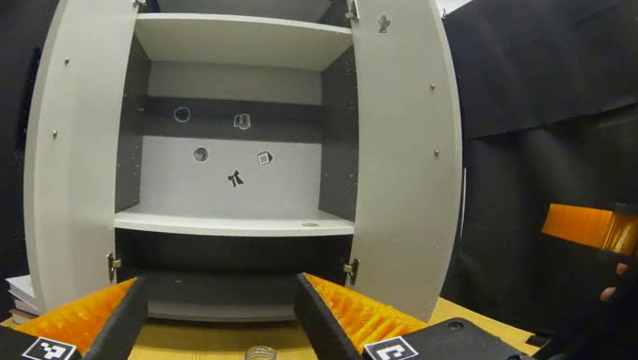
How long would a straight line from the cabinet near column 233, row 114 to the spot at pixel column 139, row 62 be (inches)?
11.1 inches
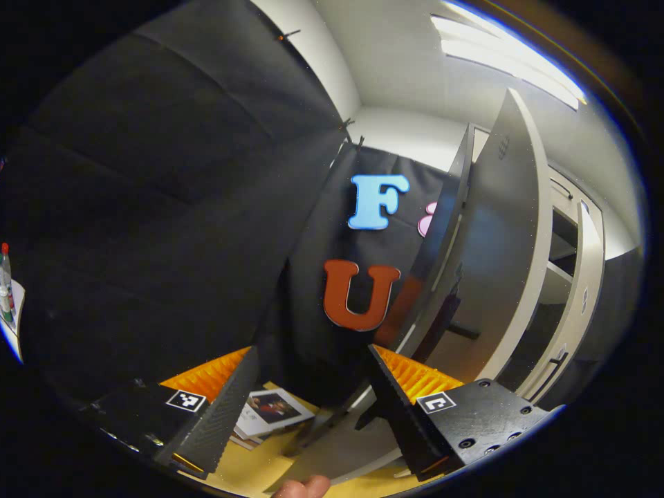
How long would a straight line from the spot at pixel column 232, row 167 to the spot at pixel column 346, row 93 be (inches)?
66.1 inches
